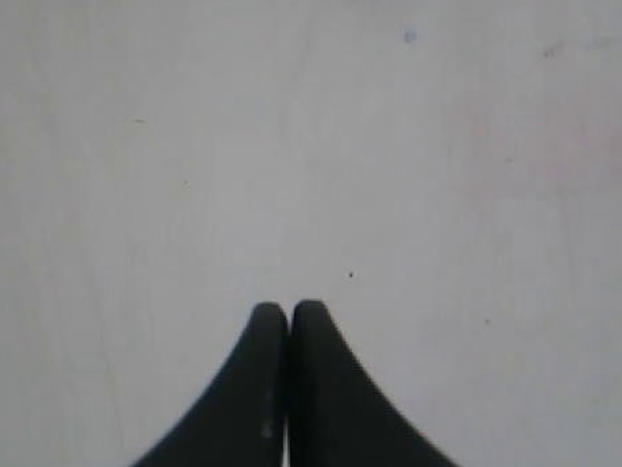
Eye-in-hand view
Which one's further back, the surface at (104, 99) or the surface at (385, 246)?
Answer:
surface at (385, 246)
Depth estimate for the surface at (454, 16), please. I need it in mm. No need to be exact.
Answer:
217
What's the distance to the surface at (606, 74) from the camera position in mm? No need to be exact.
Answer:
234
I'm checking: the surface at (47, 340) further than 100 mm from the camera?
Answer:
Yep.
